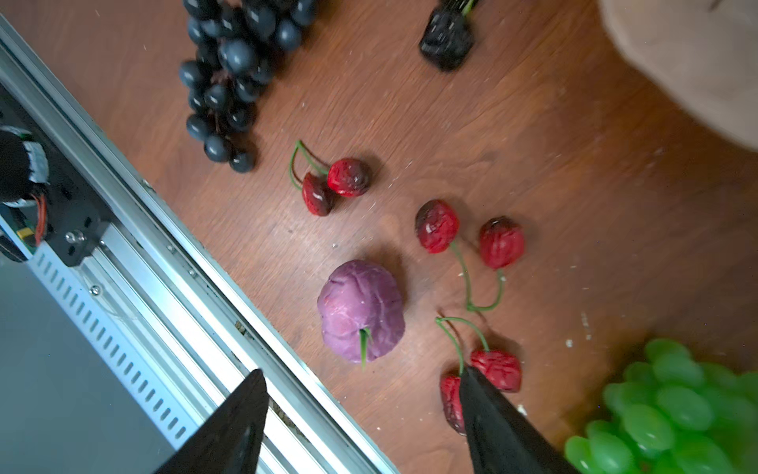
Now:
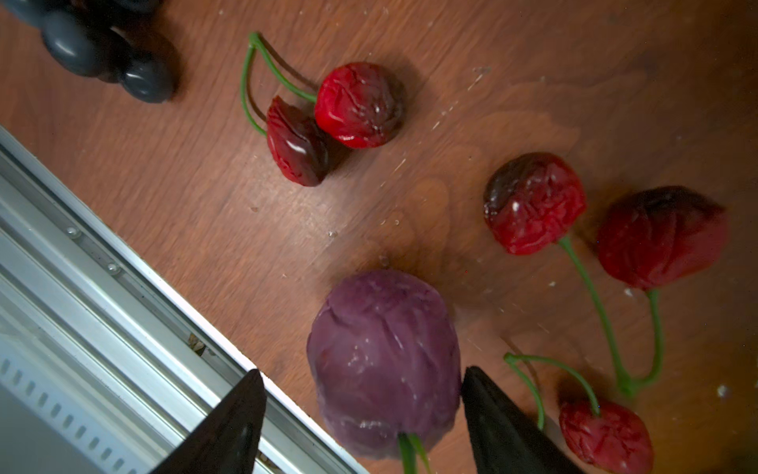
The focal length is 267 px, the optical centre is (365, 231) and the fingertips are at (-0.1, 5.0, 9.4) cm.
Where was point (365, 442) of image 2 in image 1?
[344, 338]
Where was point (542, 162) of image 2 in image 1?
[435, 204]
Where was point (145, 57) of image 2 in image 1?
[242, 151]
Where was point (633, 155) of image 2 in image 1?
[491, 201]
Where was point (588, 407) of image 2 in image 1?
[482, 348]
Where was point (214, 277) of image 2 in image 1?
[261, 274]
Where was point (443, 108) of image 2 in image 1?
[393, 177]
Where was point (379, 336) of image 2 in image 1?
[353, 285]
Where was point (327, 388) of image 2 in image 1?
[327, 313]
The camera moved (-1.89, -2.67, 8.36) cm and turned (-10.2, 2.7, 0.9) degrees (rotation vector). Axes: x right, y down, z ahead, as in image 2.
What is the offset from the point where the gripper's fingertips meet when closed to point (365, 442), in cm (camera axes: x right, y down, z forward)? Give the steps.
Match in image 1: (344, 338)
Lens distortion: small
With the camera's turn undone = (344, 338) rotated by (10.2, -2.7, -0.9) degrees = (334, 287)
Shift in y = 287 - 442 = -155 px
Pixels from centre = 287 - 231 = 56 px
Depth = (focal length · move down - pixels from centre · move ahead) / shift = (267 · (-2.67) - 56 · 8.36) / (-155) = (-712.89 - 468.16) / (-155) = -1181.05 / (-155) = 7.6 cm
Right of the camera ≈ 0.0 cm
Down from the camera ≈ 5.7 cm
From the fingertips = (right, down, depth) - fingertips = (0.0, 5.7, 7.6) - (-0.1, 5.0, 9.4) = (0.1, 0.7, -1.8) cm
Would the fingertips close on that exact spot? yes
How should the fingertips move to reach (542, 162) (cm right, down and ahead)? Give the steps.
Match in image 1: (435, 204)
Lens distortion: small
With the camera's turn undone = (435, 204) rotated by (10.2, -2.7, -0.9) degrees = (423, 154)
Shift in x = 423 - 542 = -119 px
Pixels from centre = 423 - 365 = 58 px
Depth = (focal length · move right - pixels from centre · move ahead) / shift = (267 · (-1.89) - 58 · 8.36) / (-119) = (-504.63 - 484.88) / (-119) = -989.51 / (-119) = 8.3 cm
Right of the camera ≈ 5.6 cm
Down from the camera ≈ -2.0 cm
From the fingertips = (right, down, depth) - fingertips = (5.6, -2.0, 8.3) - (-0.1, 5.0, 9.4) = (5.7, -7.0, -1.1) cm
Would the fingertips close on that exact spot? no
